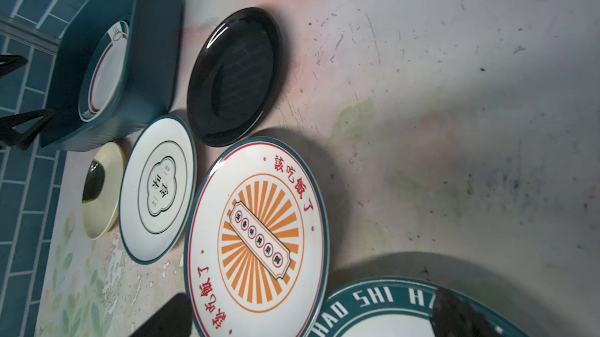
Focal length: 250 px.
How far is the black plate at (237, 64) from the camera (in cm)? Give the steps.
Physical size ≈ 14.9 cm
Edge pixels: (217, 146), (252, 7)
Size in the image = √((252 - 217)² + (146 - 7)²) = 143 px
Distance = focal length · physical size / size in the image = 250 · 14.9 / 143 = 26.0 cm
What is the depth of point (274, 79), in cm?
23.8
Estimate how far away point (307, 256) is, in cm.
19.2
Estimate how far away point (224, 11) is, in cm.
33.9
